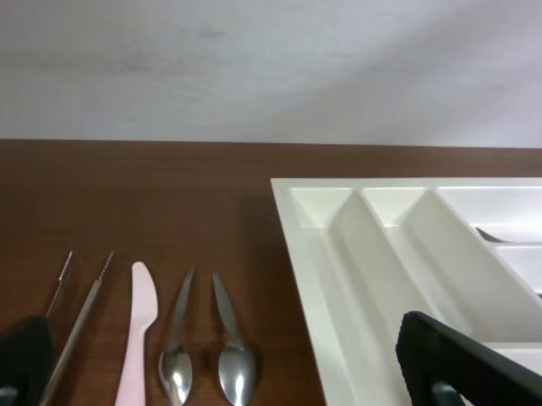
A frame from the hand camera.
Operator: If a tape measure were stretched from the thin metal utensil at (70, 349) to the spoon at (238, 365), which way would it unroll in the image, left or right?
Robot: right
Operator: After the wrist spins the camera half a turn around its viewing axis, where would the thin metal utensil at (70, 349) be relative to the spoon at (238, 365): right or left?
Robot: right
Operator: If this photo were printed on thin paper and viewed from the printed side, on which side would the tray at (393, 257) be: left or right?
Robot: right
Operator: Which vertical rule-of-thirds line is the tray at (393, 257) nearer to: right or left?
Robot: right
